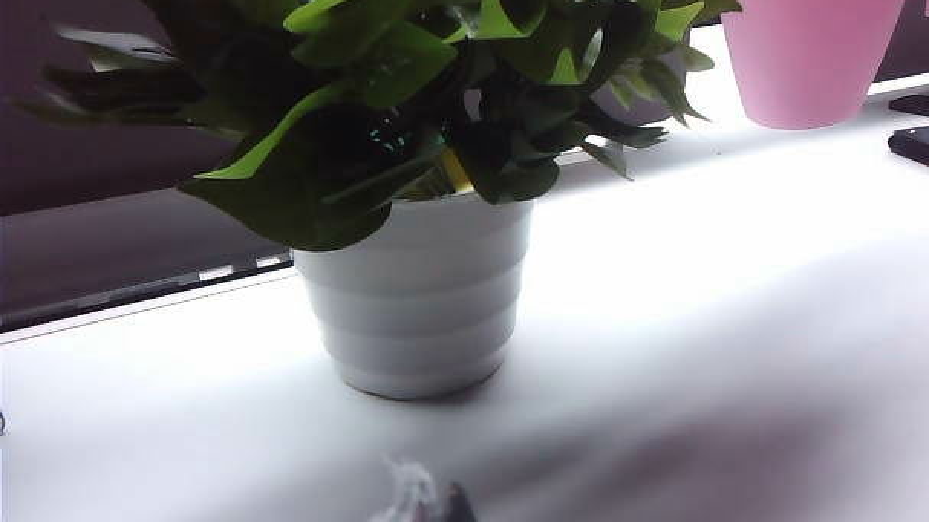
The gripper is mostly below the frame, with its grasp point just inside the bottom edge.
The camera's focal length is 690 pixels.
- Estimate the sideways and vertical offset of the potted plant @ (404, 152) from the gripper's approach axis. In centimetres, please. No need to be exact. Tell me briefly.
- Shift 3 centimetres left and 3 centimetres down.
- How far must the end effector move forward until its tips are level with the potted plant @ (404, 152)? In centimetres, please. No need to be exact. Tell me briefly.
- 20 centimetres ahead.
